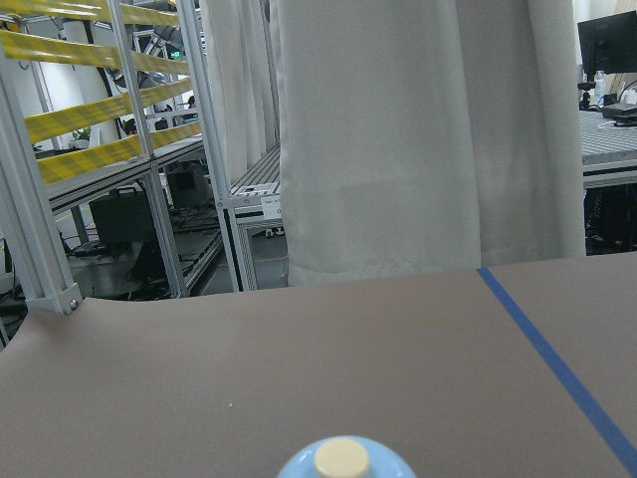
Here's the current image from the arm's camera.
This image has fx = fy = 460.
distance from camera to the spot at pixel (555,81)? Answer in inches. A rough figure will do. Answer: 33 in
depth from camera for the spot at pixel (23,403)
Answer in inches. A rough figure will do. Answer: 12 in
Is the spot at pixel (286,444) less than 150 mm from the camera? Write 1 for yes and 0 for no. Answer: 0
